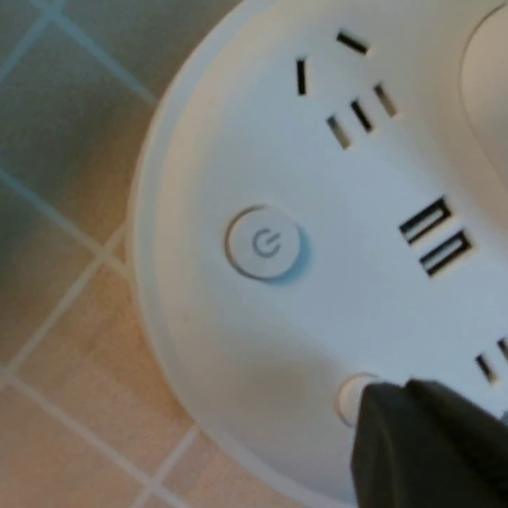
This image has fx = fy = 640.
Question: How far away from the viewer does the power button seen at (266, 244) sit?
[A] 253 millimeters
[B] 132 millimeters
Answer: B

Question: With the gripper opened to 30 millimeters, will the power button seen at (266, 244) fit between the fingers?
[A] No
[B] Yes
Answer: B

